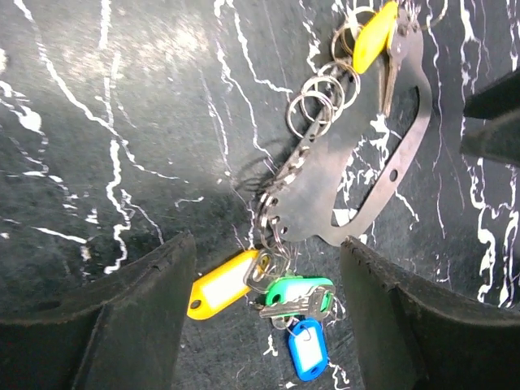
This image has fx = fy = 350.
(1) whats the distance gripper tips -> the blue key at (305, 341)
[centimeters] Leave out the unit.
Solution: 9.3
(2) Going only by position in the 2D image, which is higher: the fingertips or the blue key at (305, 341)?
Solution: the fingertips
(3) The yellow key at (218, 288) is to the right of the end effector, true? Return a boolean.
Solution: false
